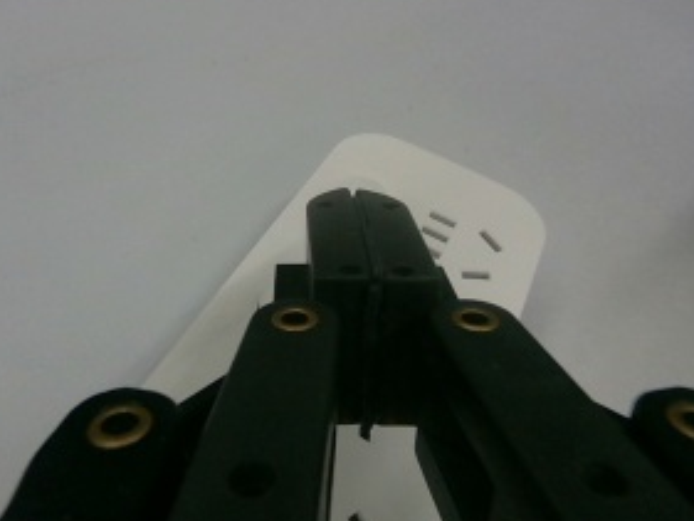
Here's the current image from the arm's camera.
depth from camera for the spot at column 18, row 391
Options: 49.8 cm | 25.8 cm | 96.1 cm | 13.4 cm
13.4 cm
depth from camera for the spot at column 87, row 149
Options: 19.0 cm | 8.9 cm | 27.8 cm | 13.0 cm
19.0 cm
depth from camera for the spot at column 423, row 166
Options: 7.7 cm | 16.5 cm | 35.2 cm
16.5 cm
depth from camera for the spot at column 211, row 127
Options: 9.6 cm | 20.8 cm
20.8 cm
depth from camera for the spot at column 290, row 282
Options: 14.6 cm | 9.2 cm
9.2 cm
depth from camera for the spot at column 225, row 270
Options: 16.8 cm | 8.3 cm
16.8 cm
